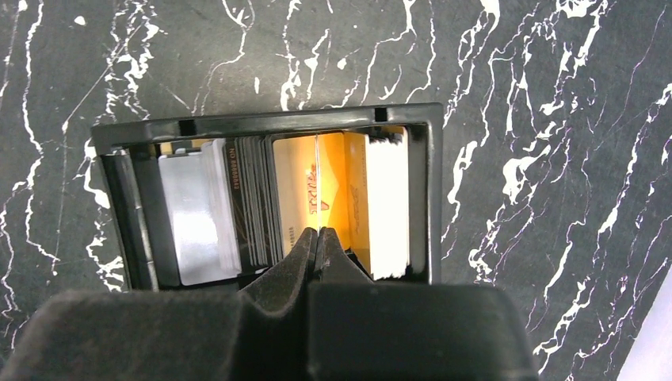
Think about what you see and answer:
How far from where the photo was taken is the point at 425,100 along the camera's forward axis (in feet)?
0.84

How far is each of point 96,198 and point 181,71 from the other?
0.318 feet

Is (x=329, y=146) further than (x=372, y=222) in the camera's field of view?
Yes

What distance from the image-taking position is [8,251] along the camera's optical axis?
210 mm

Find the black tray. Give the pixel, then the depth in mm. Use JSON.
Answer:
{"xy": [262, 122], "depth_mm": 156}

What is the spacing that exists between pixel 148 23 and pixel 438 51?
193 mm

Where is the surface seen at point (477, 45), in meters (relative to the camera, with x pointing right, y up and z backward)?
(0.106, 0.112, -0.257)

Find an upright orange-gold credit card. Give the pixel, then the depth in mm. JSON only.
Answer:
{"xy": [298, 178], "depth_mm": 221}

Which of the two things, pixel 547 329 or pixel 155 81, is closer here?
pixel 155 81

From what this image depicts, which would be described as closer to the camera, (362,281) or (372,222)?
(362,281)

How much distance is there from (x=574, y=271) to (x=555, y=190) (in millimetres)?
91

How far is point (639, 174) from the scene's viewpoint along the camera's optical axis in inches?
12.83

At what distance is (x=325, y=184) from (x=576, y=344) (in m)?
0.33

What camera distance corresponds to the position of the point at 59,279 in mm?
220

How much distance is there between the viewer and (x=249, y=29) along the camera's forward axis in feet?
0.71

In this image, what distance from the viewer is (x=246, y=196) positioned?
0.704ft

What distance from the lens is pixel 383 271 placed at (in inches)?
8.33

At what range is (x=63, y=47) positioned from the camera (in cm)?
19.5

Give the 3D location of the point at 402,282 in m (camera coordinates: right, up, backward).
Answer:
(0.042, -0.056, -0.218)
